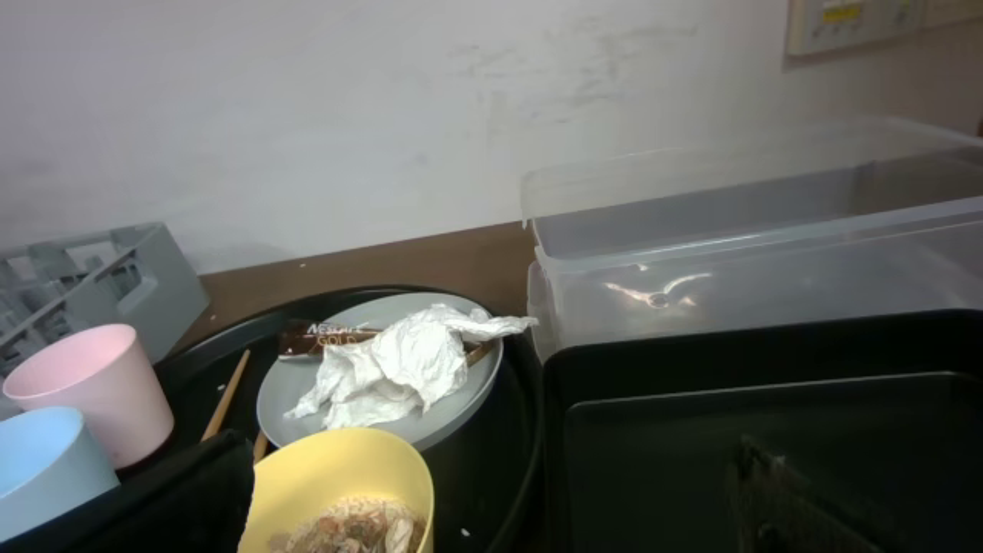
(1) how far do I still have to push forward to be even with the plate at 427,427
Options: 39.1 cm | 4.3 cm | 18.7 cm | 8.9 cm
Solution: 18.7 cm
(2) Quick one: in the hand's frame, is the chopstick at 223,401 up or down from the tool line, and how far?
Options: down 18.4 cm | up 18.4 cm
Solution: down 18.4 cm
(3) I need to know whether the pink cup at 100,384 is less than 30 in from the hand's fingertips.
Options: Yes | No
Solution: Yes
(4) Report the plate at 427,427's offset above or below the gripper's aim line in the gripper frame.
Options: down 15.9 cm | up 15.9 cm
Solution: down 15.9 cm
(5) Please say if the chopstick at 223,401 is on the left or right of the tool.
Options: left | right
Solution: left
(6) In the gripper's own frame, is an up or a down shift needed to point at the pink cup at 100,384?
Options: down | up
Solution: down
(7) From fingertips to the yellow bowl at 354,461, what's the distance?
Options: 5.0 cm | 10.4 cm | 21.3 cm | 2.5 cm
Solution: 21.3 cm
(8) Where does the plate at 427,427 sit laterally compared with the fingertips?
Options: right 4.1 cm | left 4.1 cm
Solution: left 4.1 cm
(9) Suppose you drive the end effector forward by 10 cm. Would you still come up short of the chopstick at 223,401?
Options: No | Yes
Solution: Yes
